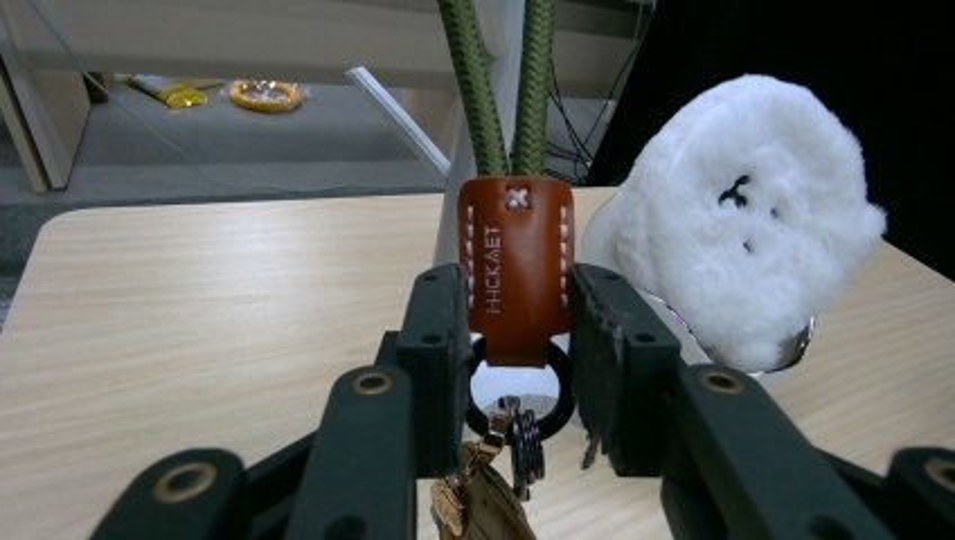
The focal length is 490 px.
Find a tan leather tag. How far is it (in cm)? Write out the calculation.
Location: (514, 208)
Edges: (515, 176), (515, 365)
Size in the image = 365 - 176 = 189 px
True size ≈ 3.3 cm
Depth = focal length · true size / size in the image = 490 · 3.3 / 189 = 8.6 cm
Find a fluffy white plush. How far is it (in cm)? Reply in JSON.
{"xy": [746, 253], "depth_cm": 24.7}
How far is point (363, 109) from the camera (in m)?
2.222
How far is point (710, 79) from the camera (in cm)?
123.6
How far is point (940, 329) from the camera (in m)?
0.444
